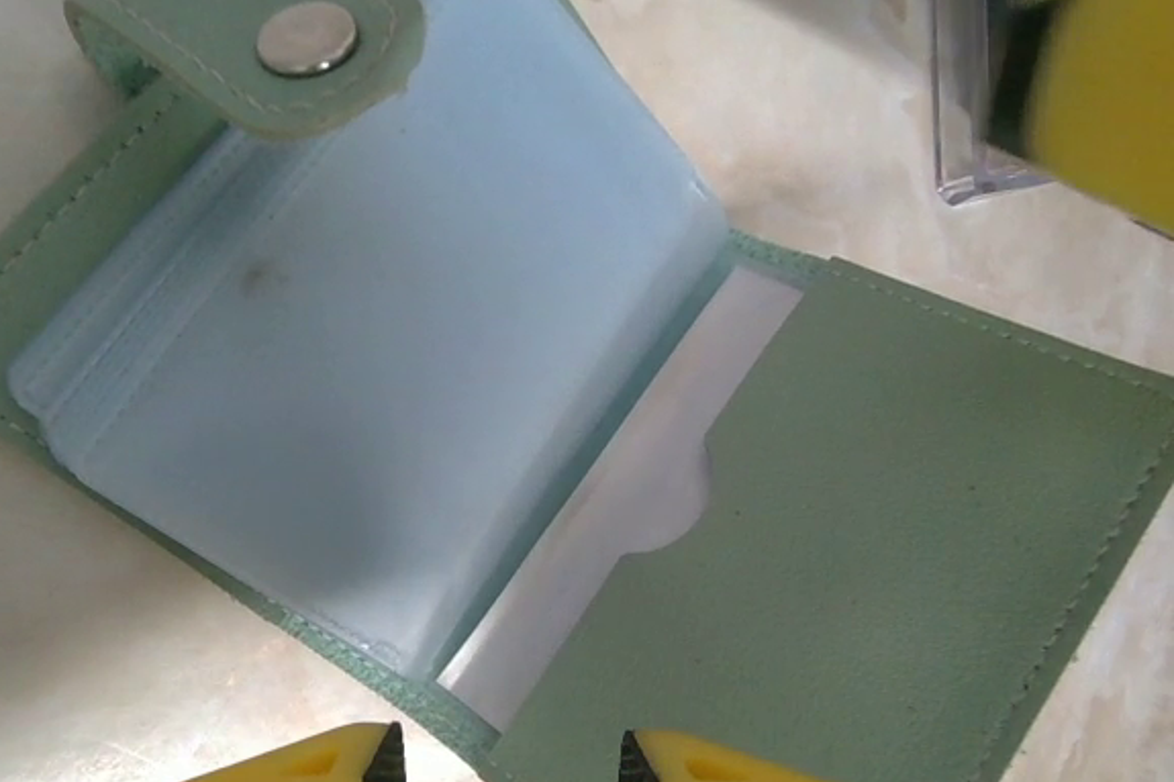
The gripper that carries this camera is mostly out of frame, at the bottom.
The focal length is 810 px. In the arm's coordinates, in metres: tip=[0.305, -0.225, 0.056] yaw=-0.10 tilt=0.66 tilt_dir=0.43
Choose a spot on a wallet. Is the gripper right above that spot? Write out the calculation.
Wallet: at (401, 327)
Where the gripper would land: (387, 671)
Error right in the image ≈ 0.001 m
Error up in the image ≈ 0.051 m
Image right, in the arm's axes = (cos(yaw), sin(yaw)) = (cos(-0.10), sin(-0.10)) = (0.995, -0.100)
Image up, in the arm's axes = (-sin(yaw), cos(yaw)) = (0.100, 0.995)
Move = error right × image right + error up × image up = 0.001 × (0.995, -0.100) + 0.051 × (0.100, 0.995) = (0.006, 0.051) m
Target = tip + move = (0.305, -0.225) + (0.006, 0.051) = (0.311, -0.174) m
Length of the move = √(0.006² + 0.051²) = 0.051 m
Lined up (within 0.02 m)? 0.051 ≥ 0.02, so no
